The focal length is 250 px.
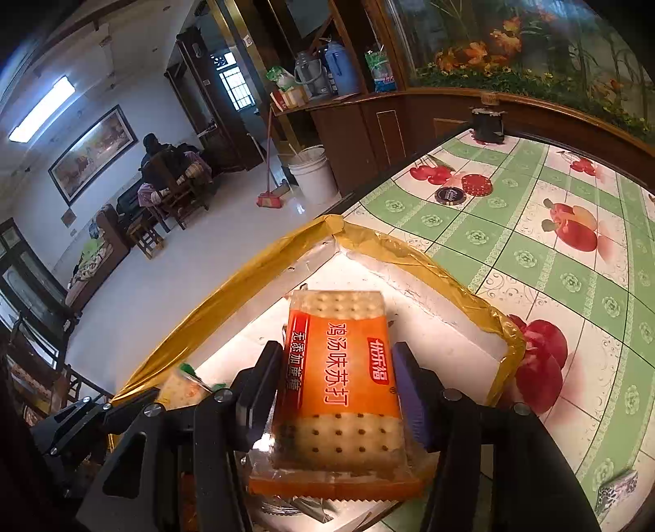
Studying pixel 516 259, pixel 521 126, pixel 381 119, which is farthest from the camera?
pixel 381 119

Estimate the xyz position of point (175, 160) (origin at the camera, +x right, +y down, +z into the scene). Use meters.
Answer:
(-1.842, -1.408, 2.241)

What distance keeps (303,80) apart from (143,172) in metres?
2.15

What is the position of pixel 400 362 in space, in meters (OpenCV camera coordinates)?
(0.028, 0.034, 0.099)

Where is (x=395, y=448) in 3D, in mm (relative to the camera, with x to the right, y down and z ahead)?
(24, 65, 80)

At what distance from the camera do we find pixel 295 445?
0.272ft

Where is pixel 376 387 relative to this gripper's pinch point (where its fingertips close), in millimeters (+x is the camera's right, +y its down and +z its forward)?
(17, 9, -29)

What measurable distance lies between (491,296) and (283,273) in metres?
0.17

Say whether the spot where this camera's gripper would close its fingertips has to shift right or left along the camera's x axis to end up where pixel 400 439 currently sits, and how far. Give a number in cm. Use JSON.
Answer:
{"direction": "right", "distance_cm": 2.5}

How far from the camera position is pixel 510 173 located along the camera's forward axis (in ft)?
0.83

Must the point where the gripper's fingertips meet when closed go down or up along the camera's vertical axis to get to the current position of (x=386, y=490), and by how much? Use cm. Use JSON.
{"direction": "down", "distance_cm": 3.5}

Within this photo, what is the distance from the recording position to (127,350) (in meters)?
1.52

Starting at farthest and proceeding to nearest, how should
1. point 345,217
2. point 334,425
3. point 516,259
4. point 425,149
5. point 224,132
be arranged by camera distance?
1. point 224,132
2. point 425,149
3. point 345,217
4. point 516,259
5. point 334,425

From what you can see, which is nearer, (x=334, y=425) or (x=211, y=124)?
(x=334, y=425)

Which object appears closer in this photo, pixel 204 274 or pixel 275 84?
pixel 275 84

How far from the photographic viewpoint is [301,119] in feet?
5.34

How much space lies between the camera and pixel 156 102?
9.066 feet

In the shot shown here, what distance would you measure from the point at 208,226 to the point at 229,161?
5.169 feet

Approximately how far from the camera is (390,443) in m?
0.08

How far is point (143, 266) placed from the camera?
246.1 centimetres

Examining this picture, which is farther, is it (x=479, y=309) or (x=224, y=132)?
(x=224, y=132)

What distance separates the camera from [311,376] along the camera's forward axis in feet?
0.35

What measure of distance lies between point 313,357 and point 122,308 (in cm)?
299.8

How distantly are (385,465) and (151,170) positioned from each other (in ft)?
10.25

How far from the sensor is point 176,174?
2.35m

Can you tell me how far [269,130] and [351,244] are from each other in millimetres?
2097

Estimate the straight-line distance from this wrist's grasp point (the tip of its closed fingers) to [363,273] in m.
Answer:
0.10
